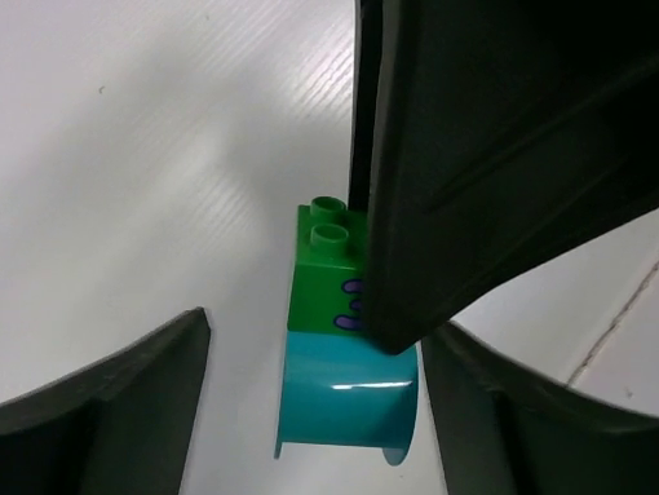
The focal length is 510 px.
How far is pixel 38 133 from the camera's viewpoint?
0.976 ft

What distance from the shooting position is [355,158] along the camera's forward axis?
132 mm

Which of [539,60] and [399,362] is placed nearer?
[539,60]

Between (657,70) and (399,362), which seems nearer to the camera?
(657,70)

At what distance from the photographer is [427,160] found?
0.091 metres

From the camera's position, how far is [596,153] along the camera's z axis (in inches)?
3.59

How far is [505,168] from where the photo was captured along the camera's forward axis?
92 mm

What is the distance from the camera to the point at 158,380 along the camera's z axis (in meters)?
0.106

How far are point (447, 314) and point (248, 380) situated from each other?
23.7cm

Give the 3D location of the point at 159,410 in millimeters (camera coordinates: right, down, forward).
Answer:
(-36, 35, 107)

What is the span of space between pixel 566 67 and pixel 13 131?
1.015ft

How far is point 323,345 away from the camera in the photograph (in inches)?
4.61

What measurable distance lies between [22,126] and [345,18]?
0.685ft

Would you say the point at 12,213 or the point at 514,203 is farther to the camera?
the point at 12,213

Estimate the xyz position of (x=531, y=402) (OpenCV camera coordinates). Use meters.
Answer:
(0.032, 0.025, 0.079)

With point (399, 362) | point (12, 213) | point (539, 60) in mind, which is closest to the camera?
point (539, 60)

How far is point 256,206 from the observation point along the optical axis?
323 millimetres

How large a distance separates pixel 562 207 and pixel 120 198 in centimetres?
27.2

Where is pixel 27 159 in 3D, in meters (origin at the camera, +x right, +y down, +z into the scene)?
(-0.176, -0.051, 0.296)

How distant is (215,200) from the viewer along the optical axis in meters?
0.318

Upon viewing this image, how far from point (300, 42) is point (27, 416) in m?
0.301

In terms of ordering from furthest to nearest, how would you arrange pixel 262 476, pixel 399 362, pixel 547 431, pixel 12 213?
pixel 262 476 → pixel 12 213 → pixel 399 362 → pixel 547 431

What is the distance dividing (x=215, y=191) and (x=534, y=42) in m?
0.258
